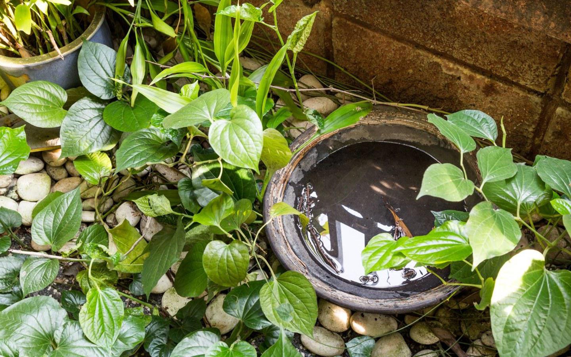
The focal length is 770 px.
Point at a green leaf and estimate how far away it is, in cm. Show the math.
Position in the image: (163, 255)
Edge pixels: (144, 292), (181, 217)
Apparent span = √((181 − 144)² + (292 − 217)²) = 84 px
True span ≈ 13.6 cm
Depth = focal length × true span / apparent span = 770 × 13.6 / 84 = 124.7 cm
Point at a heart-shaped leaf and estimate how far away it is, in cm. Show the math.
Position in the image: (238, 137)
Edge pixels: (232, 109), (245, 167)
Apparent span = √((245 − 232)² + (167 − 109)²) = 59 px
True span ≈ 8.6 cm
Depth = focal length × true span / apparent span = 770 × 8.6 / 59 = 112.2 cm
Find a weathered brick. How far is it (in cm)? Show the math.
Position in the image: (432, 79)
Edge pixels: (333, 40), (537, 122)
Apparent span = √((537 − 333)² + (122 − 40)²) = 220 px
True span ≈ 42.2 cm
Depth = focal length × true span / apparent span = 770 × 42.2 / 220 = 147.7 cm
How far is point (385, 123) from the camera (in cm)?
146.5
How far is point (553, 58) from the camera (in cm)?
131.3
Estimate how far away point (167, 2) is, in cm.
153.9
